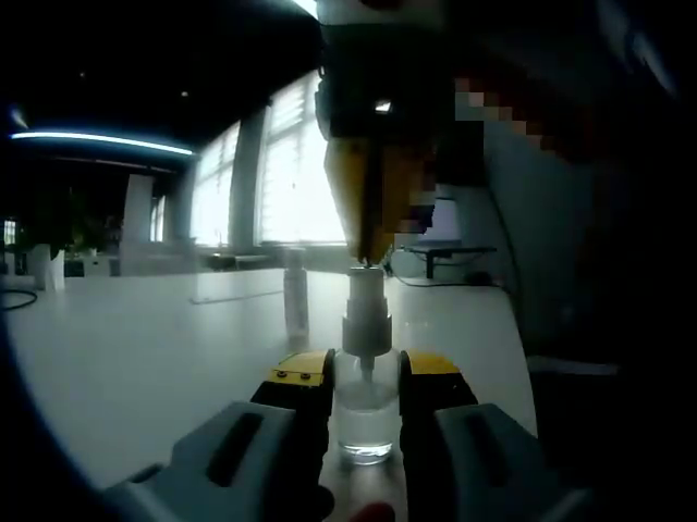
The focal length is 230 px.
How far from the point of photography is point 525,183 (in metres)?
0.901

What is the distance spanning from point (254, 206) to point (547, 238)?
2529 millimetres

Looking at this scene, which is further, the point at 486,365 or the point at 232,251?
the point at 232,251

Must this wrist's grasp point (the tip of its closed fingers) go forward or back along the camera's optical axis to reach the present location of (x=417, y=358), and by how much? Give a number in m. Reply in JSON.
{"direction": "back", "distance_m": 0.031}

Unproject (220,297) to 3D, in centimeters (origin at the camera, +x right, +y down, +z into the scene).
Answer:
(-32.9, 11.2, 49.4)

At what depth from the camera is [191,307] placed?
0.382m

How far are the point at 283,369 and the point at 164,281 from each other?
3.010ft

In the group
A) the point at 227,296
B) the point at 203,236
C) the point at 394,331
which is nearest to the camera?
the point at 394,331

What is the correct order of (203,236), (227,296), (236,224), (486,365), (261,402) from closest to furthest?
1. (261,402)
2. (486,365)
3. (227,296)
4. (236,224)
5. (203,236)

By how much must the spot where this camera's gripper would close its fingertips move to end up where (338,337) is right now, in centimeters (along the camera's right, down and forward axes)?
(-1.9, 6.4, 17.1)

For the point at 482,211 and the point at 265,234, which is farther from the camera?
the point at 265,234

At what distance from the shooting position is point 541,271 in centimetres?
86.1

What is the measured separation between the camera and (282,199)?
6.871ft

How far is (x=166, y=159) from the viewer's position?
310.1 centimetres

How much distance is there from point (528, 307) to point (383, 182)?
47.57 inches

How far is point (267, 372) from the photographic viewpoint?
0.624 ft

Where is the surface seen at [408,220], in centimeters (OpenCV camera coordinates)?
(2.2, -1.3, 9.3)

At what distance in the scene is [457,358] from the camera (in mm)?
214

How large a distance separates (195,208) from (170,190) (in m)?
1.770

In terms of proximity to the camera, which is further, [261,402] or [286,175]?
[286,175]

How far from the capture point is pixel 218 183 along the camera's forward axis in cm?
287.9

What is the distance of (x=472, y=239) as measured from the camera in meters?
1.074

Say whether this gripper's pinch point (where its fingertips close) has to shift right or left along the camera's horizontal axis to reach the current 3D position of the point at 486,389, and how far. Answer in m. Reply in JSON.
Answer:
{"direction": "right", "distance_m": 0.113}

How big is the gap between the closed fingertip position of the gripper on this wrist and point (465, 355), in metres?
0.171

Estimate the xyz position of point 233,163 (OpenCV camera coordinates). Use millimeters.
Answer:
(-1625, -1193, 2651)

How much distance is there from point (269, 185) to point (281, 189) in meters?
0.229

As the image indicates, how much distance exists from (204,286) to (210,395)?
2.046ft
